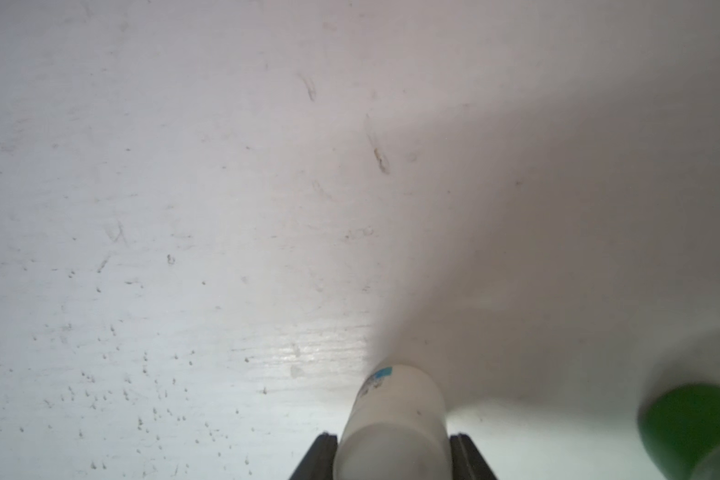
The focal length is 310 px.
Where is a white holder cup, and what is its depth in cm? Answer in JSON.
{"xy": [393, 464], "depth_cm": 8.4}
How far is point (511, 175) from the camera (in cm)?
9.6
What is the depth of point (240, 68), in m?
0.100
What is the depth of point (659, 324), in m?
0.099
